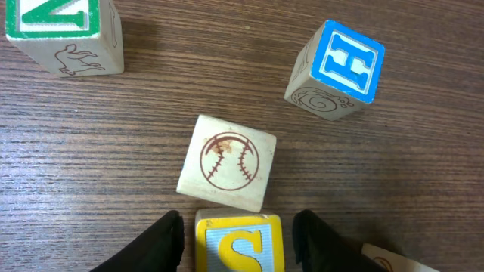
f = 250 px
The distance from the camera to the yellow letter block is 8.2 centimetres.
